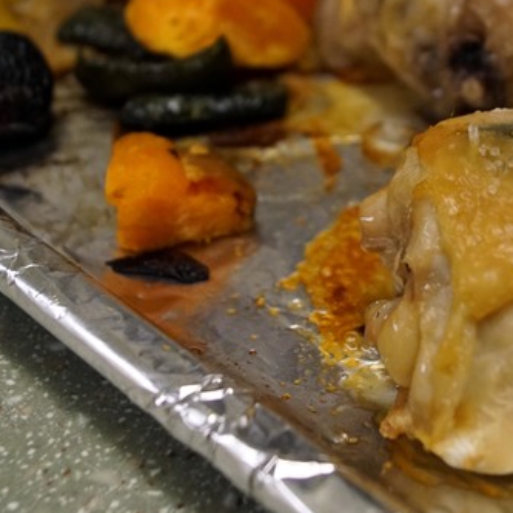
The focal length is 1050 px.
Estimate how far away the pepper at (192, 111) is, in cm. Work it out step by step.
Edge pixels: (119, 120), (287, 99)
Real span ≈ 4.7 cm
Span in pixels = √((287 - 119)² + (120 - 99)²) = 169 px
Distance from the camera = focal length × real span / span in pixels = 1050 × 4.7 / 169 = 29.2 cm
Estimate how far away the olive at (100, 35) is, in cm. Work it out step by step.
Edge pixels: (57, 31), (154, 54)
Real span ≈ 3.0 cm
Span in pixels = √((154 - 57)² + (54 - 31)²) = 100 px
Distance from the camera = focal length × real span / span in pixels = 1050 × 3.0 / 100 = 31.5 cm
